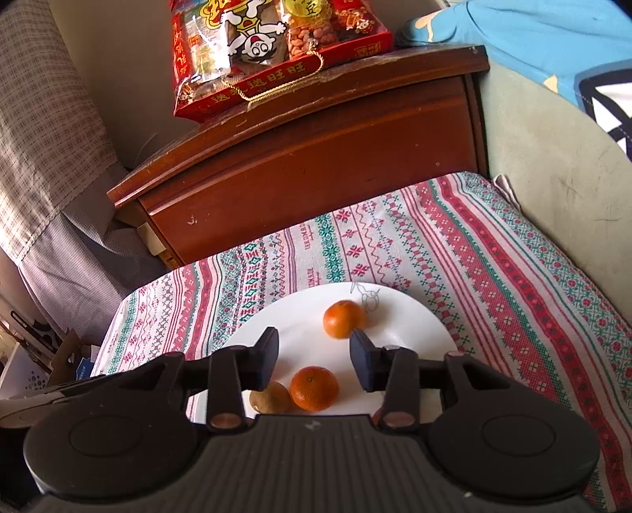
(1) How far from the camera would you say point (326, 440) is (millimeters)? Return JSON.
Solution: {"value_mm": 51}
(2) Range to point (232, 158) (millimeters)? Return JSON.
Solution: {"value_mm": 307}
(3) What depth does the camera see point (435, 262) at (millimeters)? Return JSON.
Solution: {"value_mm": 252}
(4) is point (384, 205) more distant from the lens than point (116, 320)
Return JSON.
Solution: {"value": false}
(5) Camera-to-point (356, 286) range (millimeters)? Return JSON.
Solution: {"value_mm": 248}
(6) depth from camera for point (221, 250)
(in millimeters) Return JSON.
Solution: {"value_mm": 390}
